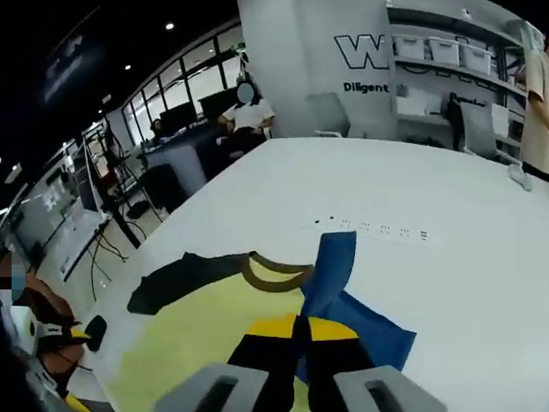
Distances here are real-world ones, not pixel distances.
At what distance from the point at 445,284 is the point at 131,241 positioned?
100.6cm

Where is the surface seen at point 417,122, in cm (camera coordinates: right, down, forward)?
(137.4, -88.1, 153.1)

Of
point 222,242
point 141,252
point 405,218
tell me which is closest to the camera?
point 405,218

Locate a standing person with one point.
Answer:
[546,97]

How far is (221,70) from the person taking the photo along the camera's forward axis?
2.969 metres

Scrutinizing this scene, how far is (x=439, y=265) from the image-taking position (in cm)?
25.5

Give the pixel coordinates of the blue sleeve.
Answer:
(329,271)

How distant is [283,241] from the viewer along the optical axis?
1.324ft

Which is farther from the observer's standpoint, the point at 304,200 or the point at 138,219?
the point at 138,219

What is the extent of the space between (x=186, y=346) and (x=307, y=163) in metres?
0.632

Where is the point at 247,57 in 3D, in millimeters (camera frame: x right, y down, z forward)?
(-378, -1799, 1967)

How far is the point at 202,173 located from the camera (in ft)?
6.651

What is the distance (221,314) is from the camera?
0.947ft

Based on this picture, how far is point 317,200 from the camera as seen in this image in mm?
495

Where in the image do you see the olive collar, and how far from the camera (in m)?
(271, 271), 0.338 m

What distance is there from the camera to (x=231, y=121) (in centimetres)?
206.9

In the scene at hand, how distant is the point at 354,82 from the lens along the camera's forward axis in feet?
6.387

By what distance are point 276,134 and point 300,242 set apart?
2285 millimetres

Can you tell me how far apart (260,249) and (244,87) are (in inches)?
85.51

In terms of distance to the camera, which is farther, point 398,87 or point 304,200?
point 398,87
